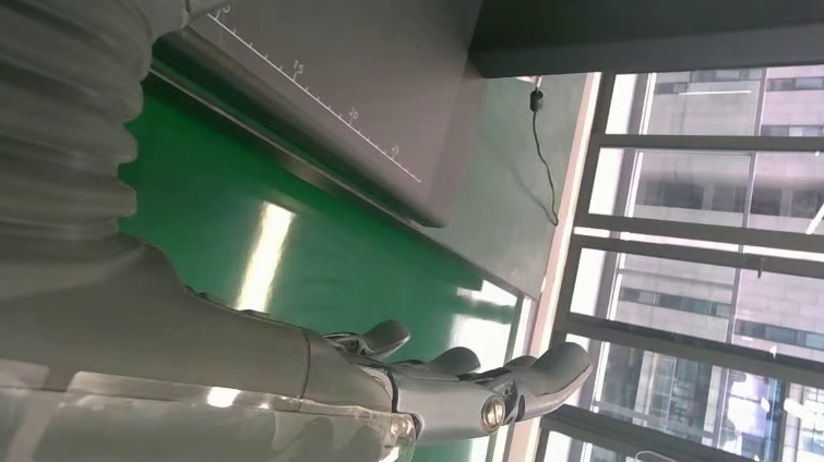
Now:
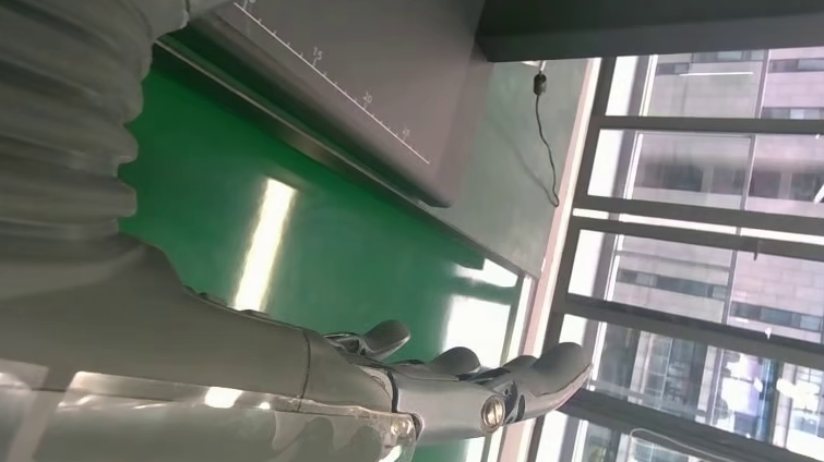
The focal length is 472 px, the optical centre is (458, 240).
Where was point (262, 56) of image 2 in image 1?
[240, 70]
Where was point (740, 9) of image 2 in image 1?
[741, 21]
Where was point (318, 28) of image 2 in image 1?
[301, 42]
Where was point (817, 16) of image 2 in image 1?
[822, 28]
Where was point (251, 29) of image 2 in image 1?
[228, 42]
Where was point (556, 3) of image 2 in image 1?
[551, 18]
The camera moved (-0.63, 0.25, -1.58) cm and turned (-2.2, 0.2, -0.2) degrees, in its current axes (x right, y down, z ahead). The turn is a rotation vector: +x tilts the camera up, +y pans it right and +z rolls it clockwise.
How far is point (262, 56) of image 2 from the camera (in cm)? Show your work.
Same point in image 1: (240, 70)
Lens distortion: small
Corrected for the turn = (240, 70) rotated by (2.2, -0.2, 0.2) degrees = (235, 48)
Parallax in x = 235 - 262 = -27 px
Pixels from centre = 235 - 458 = -223 px
Depth = (focal length * move right - pixels from centre * move ahead) / parallax = (472 * (-0.63) - (-223) * (-1.58)) / (-27) = (-297.36 - 352.34) / (-27) = -649.7 / (-27) = 24.1 cm
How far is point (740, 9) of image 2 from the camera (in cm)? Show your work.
Same point in image 1: (741, 21)
Lens distortion: small
Corrected for the turn = (741, 21) rotated by (2.2, -0.2, 0.2) degrees = (745, 0)
Parallax in y = 0 - 9 = -9 px, too small to triangulate
Depth by eye: about 31.7 cm
